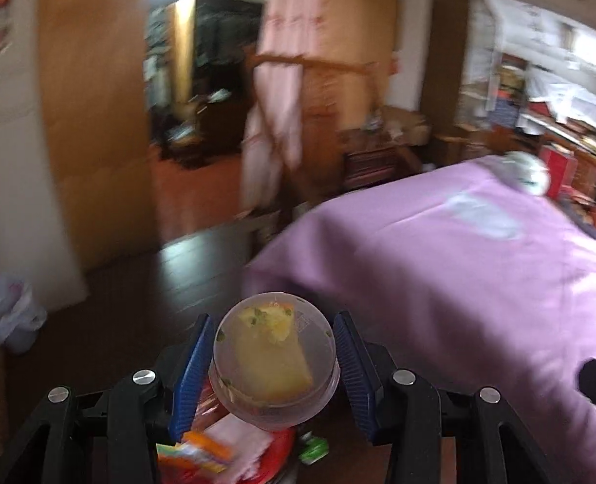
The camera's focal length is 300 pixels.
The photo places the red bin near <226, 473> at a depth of 11.8 inches.
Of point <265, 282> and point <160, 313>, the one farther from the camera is point <160, 313>.
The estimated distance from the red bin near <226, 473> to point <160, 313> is 37.9 inches.
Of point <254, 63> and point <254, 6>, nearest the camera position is point <254, 63>.
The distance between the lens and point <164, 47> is 124.1 inches.
